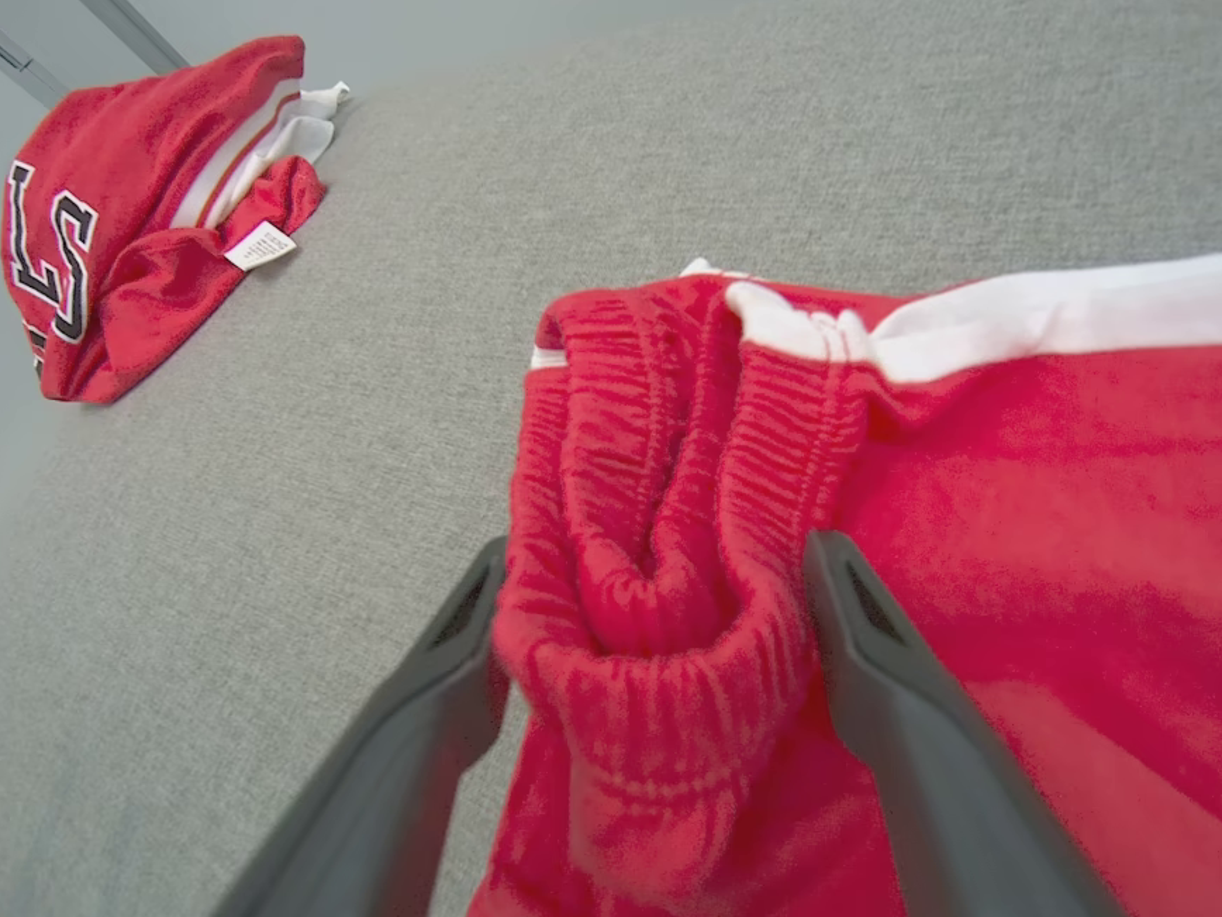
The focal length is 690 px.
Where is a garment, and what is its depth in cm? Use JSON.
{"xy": [162, 165], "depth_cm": 32.3}
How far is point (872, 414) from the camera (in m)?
0.126
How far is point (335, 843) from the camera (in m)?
0.061
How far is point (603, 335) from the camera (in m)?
0.124
